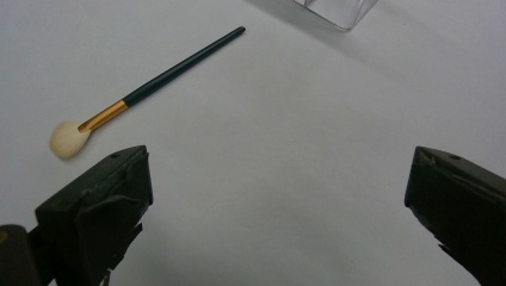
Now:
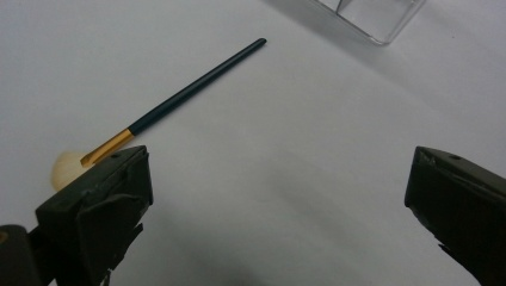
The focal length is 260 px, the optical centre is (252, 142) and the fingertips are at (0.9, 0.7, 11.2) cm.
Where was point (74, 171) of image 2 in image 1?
[72, 135]
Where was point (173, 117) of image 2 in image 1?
[164, 92]
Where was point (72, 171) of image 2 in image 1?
[70, 135]
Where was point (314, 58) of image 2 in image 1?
[287, 43]
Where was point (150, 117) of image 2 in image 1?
[143, 90]
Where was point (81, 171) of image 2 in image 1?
[78, 138]
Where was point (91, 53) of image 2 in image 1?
[91, 41]
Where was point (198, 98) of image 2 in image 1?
[186, 75]
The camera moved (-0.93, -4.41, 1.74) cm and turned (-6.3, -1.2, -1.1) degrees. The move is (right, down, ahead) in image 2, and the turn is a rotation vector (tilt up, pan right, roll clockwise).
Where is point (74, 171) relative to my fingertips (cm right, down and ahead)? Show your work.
In image 1: (72, 135)
Lens distortion: small
With the camera's turn undone = (72, 135) rotated by (6.3, 1.2, 1.1) degrees = (79, 103)
Disparity in y = 103 - 171 = -68 px
Pixels from centre = 103 - 142 = -39 px
Depth = (focal length * move down - pixels from centre * move ahead) / disparity = (260 * (-4.41) - (-39) * 1.74) / (-68) = (-1146.6 - (-67.86)) / (-68) = -1078.74 / (-68) = 15.9 cm
Right of the camera = (x - centre x) * depth / focal length = (74 - 252) * 15.9 / 260 = -10.9 cm
Down from the camera = (y - centre y) * depth / focal length = (171 - 142) * 15.9 / 260 = 1.8 cm
Offset = (right, down, depth) - fingertips = (-10.9, 1.8, 15.9) - (0.9, 0.7, 11.2) = (-11.8, 1.1, 4.7) cm
Between the fingers? no
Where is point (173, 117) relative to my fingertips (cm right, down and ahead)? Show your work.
In image 1: (164, 92)
Lens distortion: small
With the camera's turn undone = (164, 92) rotated by (6.3, 1.2, 1.1) degrees = (169, 60)
Disparity in y = 60 - 117 = -57 px
Pixels from centre = 60 - 142 = -82 px
Depth = (focal length * move down - pixels from centre * move ahead) / disparity = (260 * (-4.41) - (-82) * 1.74) / (-57) = (-1146.6 - (-142.68)) / (-57) = -1003.92 / (-57) = 17.6 cm
Right of the camera = (x - centre x) * depth / focal length = (173 - 252) * 17.6 / 260 = -5.3 cm
Down from the camera = (y - centre y) * depth / focal length = (117 - 142) * 17.6 / 260 = -1.7 cm
Offset = (right, down, depth) - fingertips = (-5.3, -1.7, 17.6) - (0.9, 0.7, 11.2) = (-6.2, -2.4, 6.4) cm
Between the fingers? no
